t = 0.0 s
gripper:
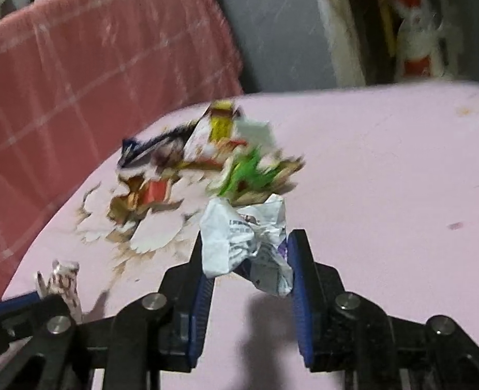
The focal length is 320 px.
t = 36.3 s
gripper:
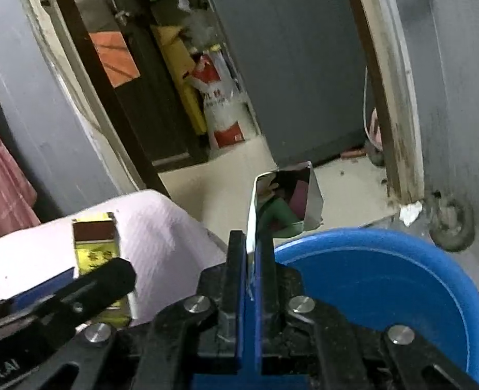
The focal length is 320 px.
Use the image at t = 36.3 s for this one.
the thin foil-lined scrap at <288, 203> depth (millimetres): 129
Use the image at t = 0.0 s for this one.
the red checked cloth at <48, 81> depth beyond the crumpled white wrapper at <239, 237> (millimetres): 238
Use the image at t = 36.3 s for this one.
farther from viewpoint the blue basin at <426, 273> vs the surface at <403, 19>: surface at <403, 19>
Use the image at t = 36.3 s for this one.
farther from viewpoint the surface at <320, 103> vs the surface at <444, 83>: surface at <320, 103>
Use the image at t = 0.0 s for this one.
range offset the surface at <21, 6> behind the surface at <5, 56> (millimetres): 369
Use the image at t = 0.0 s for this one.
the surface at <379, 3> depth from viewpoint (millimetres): 1182
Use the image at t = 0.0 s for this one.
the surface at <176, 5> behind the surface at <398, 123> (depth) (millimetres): 262
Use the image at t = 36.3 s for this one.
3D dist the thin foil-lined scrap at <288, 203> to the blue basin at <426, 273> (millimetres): 188
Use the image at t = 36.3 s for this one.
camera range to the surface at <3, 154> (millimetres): 614
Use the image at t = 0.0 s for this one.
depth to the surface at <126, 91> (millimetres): 442
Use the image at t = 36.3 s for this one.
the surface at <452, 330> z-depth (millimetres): 194
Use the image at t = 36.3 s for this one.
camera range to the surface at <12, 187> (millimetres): 625
